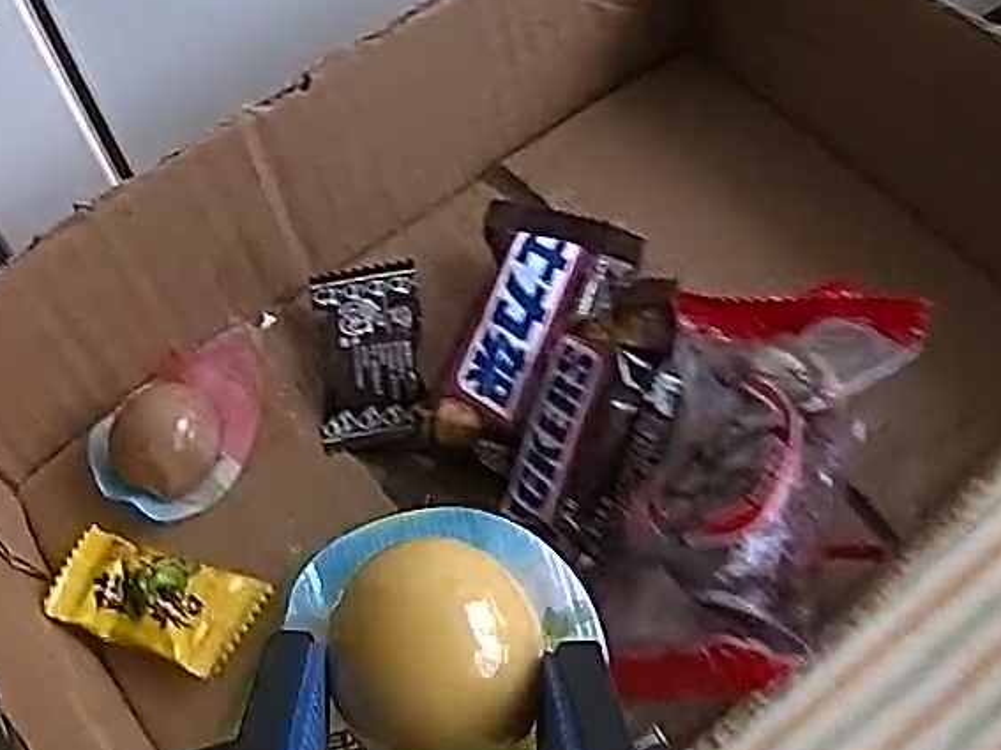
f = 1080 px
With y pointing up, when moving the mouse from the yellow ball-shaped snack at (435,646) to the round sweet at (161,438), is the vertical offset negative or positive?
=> Positive.
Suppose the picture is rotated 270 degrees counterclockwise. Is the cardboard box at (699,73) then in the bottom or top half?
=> Bottom.
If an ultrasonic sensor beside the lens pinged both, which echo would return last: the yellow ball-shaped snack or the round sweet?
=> The round sweet.
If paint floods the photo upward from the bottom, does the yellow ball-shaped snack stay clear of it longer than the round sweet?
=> No.
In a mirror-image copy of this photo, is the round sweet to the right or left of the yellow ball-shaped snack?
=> Right.
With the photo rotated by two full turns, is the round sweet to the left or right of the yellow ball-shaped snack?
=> Left.
